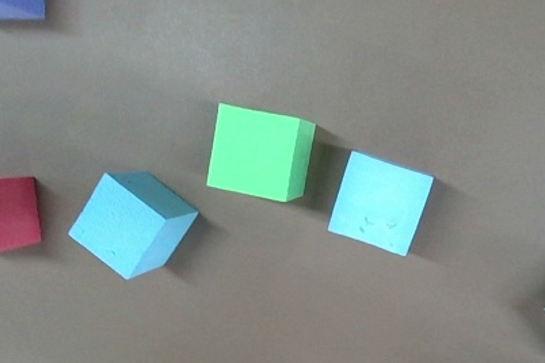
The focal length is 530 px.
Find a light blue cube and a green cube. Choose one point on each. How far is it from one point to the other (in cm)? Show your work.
Light blue cube: at (133, 221), depth ~ 39.7 cm
Green cube: at (259, 156), depth ~ 37.5 cm
Gap across the image ~ 10.9 cm
Depth gap = 39.7 - 37.5 = 2.2 cm
Distance = sqrt(gap across the image**2 + depth gap**2) = sqrt(10.9**2 + 2.2**2) = 11.1 cm
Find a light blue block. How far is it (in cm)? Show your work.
Position in the image: (380, 203)
Edge pixels: (340, 190), (421, 217)
Size in pixels = sqrt((421 - 340)**2 + (217 - 190)**2) = 85 px
Physical size ~ 6.0 cm
Distance = focal length * physical size / size in pixels = 530 * 6.0 / 85 = 37.4 cm
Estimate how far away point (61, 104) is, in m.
0.453
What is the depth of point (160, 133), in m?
0.446
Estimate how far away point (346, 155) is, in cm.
43.0
